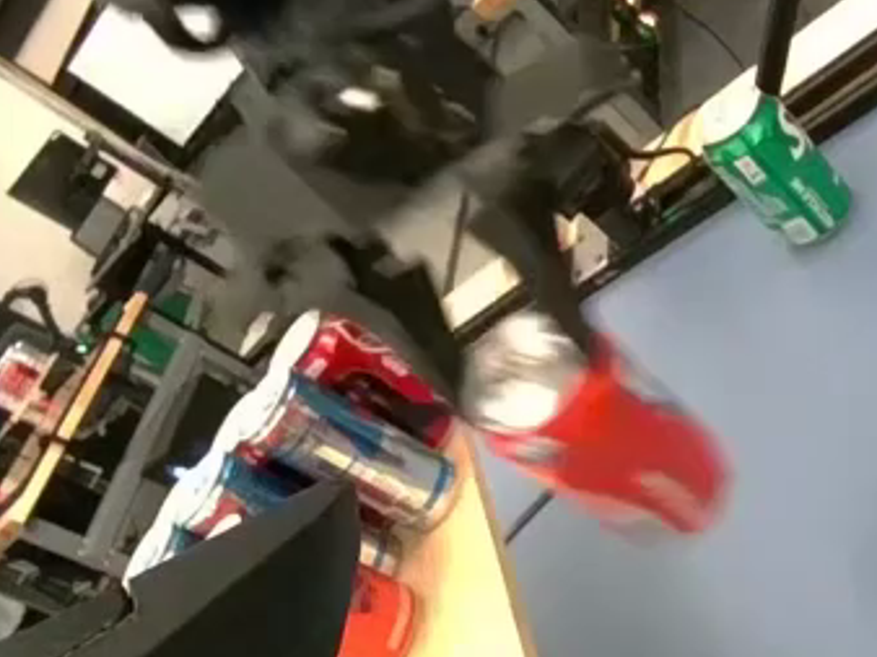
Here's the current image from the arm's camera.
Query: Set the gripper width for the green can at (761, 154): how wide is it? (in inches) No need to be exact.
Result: Around 3 inches across.
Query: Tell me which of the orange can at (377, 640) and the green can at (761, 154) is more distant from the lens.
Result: The more distant is the green can.
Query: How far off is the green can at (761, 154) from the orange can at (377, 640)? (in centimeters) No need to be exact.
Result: ~45 centimeters
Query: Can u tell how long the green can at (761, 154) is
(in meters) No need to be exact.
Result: Roughly 0.14 meters.
